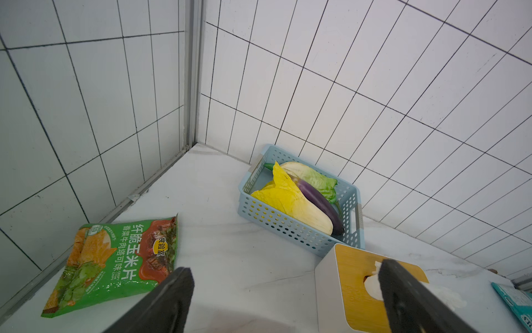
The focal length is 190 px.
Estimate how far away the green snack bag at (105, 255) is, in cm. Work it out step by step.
Actual size: about 11.9 cm
Edges: (97, 224), (117, 298)
Apparent size = sqrt((117 - 97)^2 + (298 - 224)^2) = 77 px
Distance from the camera = focal length * actual size / apparent size = 190 * 11.9 / 77 = 29.4 cm
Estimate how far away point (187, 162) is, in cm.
50.3
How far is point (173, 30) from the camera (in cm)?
37.8
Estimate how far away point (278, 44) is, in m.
0.413
